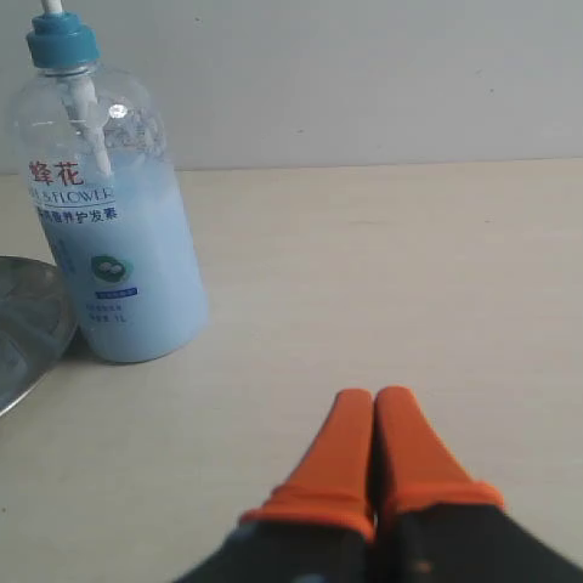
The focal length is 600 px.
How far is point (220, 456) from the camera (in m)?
0.347
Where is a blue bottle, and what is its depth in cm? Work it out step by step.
Position in the image: (119, 260)
Edge pixels: (33, 203), (168, 155)
Size in the image = √((168 − 33)² + (203 − 155)²) = 143 px
Physical size ≈ 8.2 cm
Depth = focal length × physical size / size in the image = 600 × 8.2 / 143 = 34.4 cm
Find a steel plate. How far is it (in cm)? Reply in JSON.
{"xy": [16, 329], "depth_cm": 44.9}
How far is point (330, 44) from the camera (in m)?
0.624
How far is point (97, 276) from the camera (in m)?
0.375
